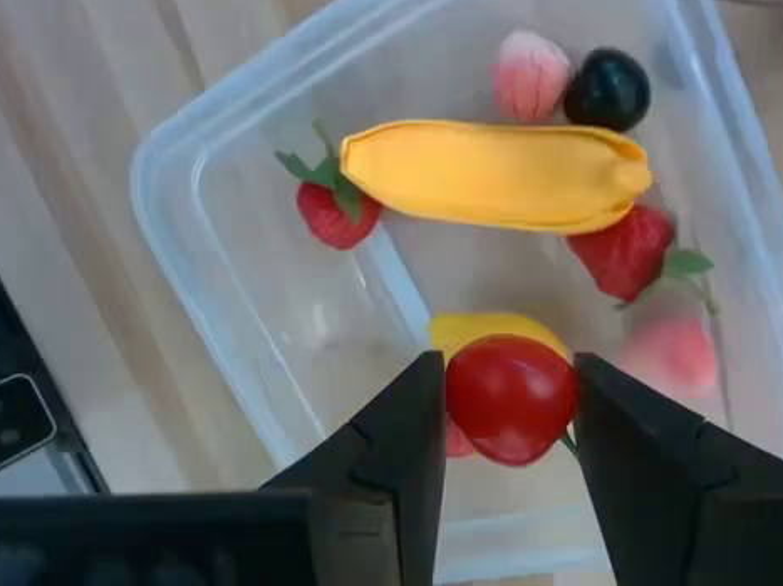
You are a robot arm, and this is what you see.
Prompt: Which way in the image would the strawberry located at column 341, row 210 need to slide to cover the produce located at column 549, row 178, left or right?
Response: Right.

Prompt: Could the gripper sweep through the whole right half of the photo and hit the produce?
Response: Yes.

